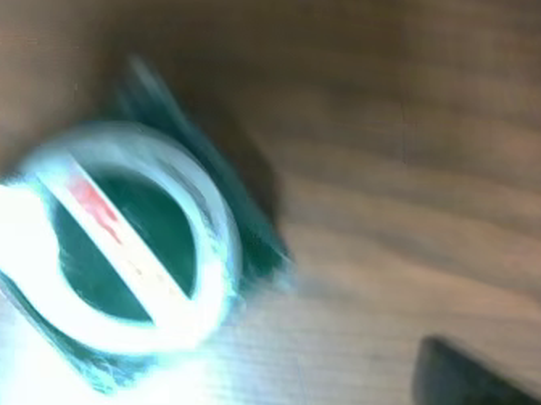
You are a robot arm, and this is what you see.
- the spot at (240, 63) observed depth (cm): 14.7
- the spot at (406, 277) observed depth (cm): 16.4
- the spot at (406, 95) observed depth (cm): 15.7
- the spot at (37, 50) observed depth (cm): 13.7
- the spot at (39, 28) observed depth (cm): 13.7
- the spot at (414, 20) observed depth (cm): 15.4
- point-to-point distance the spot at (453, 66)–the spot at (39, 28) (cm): 11.7
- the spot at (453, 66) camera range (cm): 15.8
